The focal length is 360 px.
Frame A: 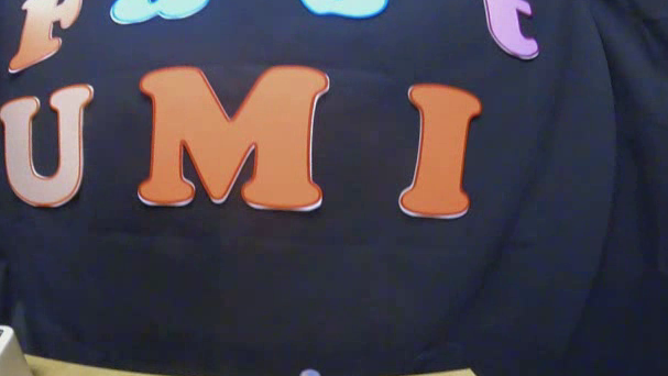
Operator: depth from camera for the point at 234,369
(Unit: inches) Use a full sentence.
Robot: The point at 234,369 appears at a camera distance of 27.2in.
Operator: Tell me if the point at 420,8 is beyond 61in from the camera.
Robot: no
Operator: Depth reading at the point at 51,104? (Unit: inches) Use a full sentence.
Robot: The point at 51,104 is at a depth of 23.4in.
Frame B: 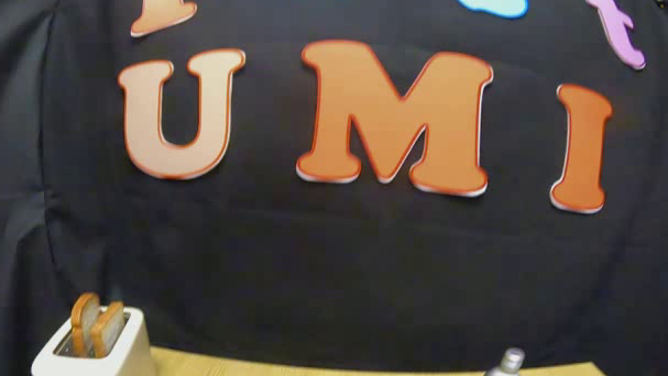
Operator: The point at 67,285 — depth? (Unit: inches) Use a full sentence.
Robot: As far as I can tell, the point at 67,285 is 29.4in from the camera.
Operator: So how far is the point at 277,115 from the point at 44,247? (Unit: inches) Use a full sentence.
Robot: Measured in 3D, the distance from the point at 277,115 to the point at 44,247 is 27.8in.
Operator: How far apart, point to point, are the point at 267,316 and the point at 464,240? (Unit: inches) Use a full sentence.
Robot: The point at 267,316 and the point at 464,240 sit about 17.6in from each other.
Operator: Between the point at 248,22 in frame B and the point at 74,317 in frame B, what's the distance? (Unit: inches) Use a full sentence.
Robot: The distance separating the point at 248,22 in frame B and the point at 74,317 in frame B is roughly 26.8in.
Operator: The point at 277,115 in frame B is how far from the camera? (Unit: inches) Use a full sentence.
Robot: Seen from the camera, the point at 277,115 in frame B lies at a depth of 26.3in.
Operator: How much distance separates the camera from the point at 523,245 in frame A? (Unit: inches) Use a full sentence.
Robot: From where the picture was taken, the point at 523,245 in frame A is about 29.0in away.
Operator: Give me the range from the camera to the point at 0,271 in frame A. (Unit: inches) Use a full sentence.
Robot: The depth of the point at 0,271 in frame A is 25.3in.
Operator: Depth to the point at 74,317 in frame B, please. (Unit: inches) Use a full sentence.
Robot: The distance from the camera to the point at 74,317 in frame B is 13.6in.
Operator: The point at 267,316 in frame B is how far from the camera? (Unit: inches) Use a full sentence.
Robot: The point at 267,316 in frame B appears at a camera distance of 28.1in.
